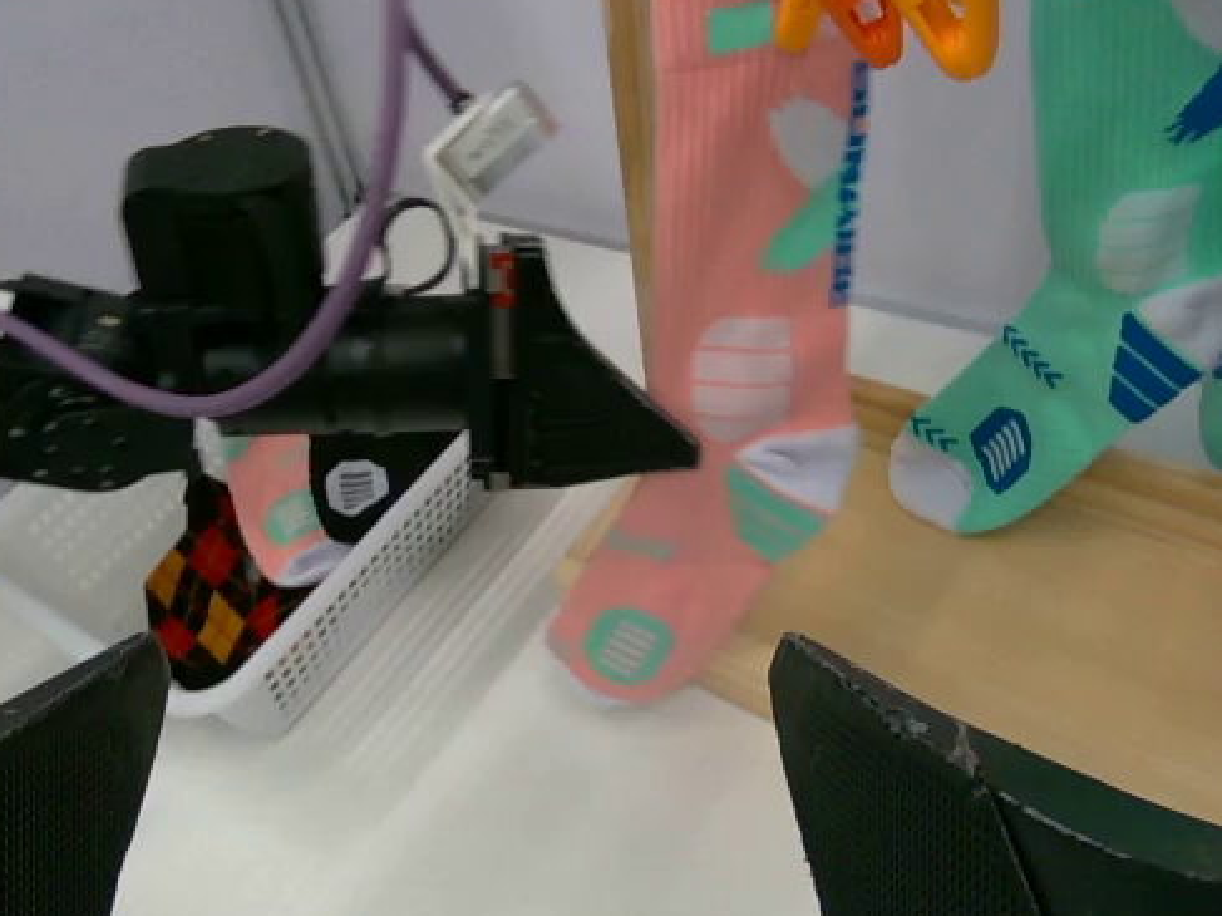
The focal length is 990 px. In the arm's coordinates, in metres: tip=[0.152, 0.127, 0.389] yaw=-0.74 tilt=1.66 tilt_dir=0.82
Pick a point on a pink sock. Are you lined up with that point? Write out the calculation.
Pink sock: pixel (754, 360)
Going straight down, the gripper lands: below the image
Error right in the image ≈ 0.087 m
Error up in the image ≈ 0.235 m
Image right, in the arm's axes = (cos(yaw), sin(yaw)) = (cos(-0.74), sin(-0.74)) = (0.738, -0.674)
Image up, in the arm's axes = (-sin(yaw), cos(yaw)) = (0.674, 0.738)
Move = error right × image right + error up × image up = 0.087 × (0.738, -0.674) + 0.235 × (0.674, 0.738) = (0.223, 0.115) m
New position = tip + move = (0.152, 0.127) + (0.223, 0.115) = (0.375, 0.242) m
Distance to move = √(0.223² + 0.115²) = 0.251 m
Lined up (within 0.02 m)? 0.251 ≥ 0.02, so no
